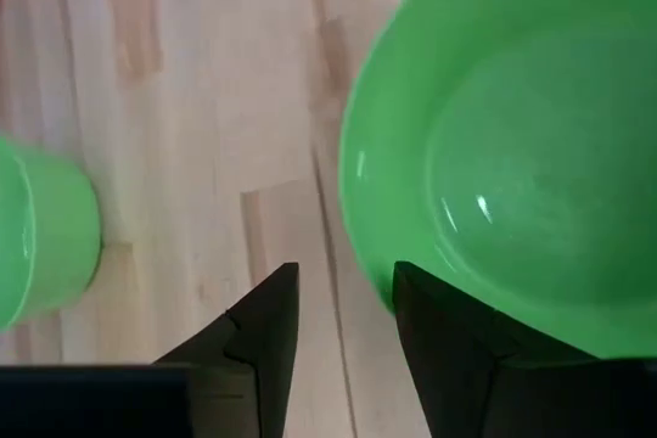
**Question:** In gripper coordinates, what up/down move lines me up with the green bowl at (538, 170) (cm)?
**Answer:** 2.5 centimetres up.

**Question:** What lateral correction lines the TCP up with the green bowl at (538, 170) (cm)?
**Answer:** 6.1 centimetres right.

